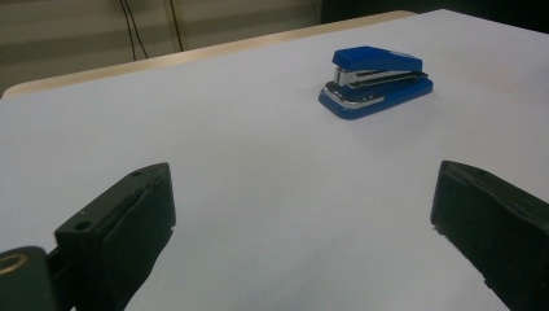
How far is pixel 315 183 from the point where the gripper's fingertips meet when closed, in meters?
0.111

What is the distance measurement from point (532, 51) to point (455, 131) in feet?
0.960

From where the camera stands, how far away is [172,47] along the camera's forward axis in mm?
1415

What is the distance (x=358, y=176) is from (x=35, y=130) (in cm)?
31.0

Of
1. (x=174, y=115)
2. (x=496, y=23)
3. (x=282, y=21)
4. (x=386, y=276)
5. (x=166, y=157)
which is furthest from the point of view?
(x=282, y=21)

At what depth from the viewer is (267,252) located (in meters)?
0.177

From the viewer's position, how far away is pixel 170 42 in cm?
139.4

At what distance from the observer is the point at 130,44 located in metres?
1.272

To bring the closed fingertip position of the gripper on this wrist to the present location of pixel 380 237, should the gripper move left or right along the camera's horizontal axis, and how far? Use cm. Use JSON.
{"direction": "right", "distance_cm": 6.0}

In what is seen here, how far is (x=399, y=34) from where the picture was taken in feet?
1.574

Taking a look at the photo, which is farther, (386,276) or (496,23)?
(496,23)

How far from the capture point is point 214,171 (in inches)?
9.07

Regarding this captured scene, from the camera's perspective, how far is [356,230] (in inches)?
7.42

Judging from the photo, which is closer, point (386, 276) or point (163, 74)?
point (386, 276)

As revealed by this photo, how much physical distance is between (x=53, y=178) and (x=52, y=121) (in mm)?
95

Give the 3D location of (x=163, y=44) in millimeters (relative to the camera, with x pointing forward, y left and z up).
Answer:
(1380, 548, 548)

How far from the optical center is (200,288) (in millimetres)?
159

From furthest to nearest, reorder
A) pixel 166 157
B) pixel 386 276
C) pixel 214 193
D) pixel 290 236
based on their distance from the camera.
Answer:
pixel 166 157, pixel 214 193, pixel 290 236, pixel 386 276

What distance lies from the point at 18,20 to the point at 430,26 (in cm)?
136.1

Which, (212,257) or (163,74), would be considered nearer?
(212,257)

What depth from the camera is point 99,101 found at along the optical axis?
31.5 centimetres

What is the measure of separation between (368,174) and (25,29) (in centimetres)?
139.9

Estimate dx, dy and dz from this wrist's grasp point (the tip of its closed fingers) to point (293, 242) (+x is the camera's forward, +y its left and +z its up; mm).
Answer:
(68, -2, -49)

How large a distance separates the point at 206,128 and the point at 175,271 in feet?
0.475

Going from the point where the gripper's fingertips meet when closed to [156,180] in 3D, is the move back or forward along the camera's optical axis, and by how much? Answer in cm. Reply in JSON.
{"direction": "back", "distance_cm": 3.5}

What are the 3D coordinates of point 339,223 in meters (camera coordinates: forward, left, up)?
(0.193, -0.045, -0.046)

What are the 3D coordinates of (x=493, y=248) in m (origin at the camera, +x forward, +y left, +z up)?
(0.071, -0.056, -0.024)
